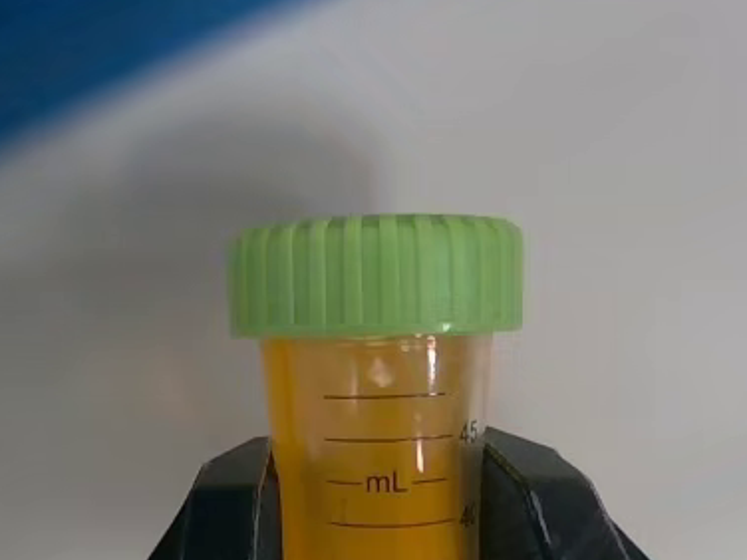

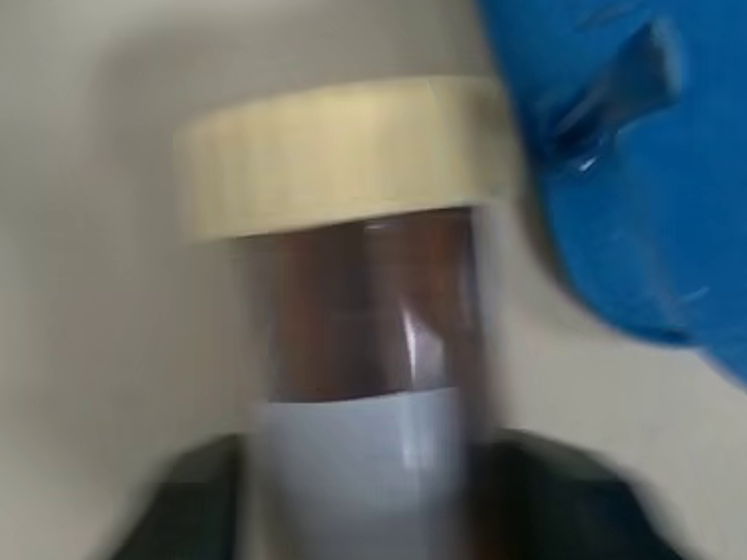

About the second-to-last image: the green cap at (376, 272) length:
3 cm
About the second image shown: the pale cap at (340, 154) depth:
8 cm
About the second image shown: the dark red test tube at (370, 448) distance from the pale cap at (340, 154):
3 cm
